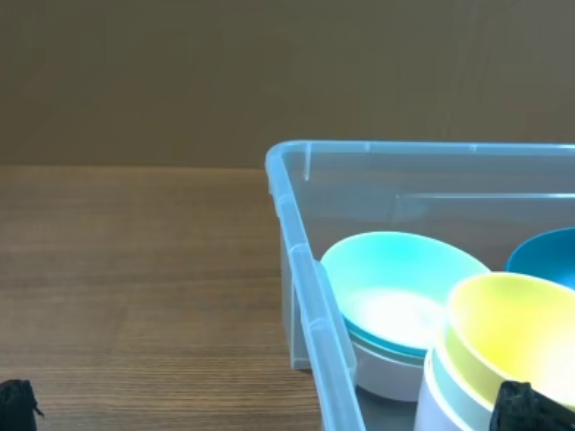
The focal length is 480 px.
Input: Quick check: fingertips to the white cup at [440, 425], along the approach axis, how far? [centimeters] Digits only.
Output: 6.9
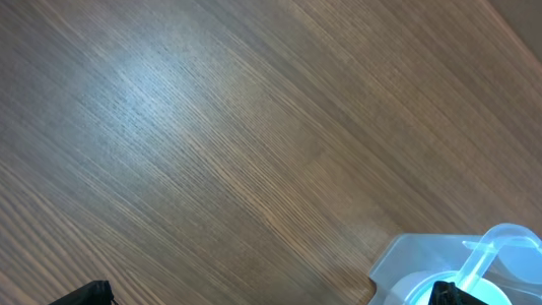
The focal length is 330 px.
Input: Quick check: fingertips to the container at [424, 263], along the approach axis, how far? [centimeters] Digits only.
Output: 21.6
